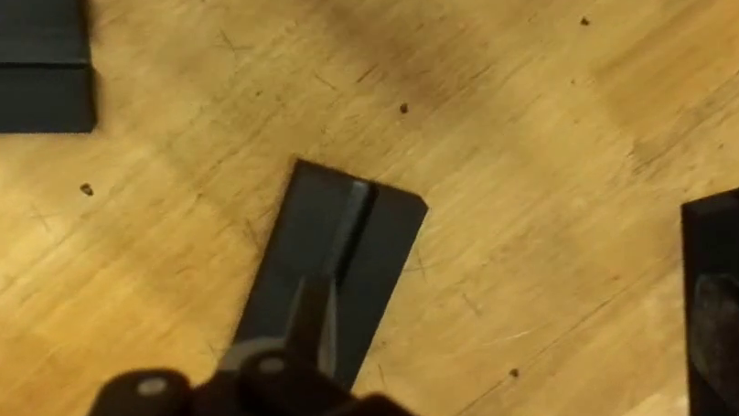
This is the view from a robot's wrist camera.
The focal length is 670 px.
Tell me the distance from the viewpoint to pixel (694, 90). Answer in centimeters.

32.5 cm

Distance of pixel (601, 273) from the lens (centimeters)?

35.7 cm

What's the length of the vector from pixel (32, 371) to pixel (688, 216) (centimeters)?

33.6 cm

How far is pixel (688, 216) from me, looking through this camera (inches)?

13.8 in

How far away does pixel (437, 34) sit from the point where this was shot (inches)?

11.6 in

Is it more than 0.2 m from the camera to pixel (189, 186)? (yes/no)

yes

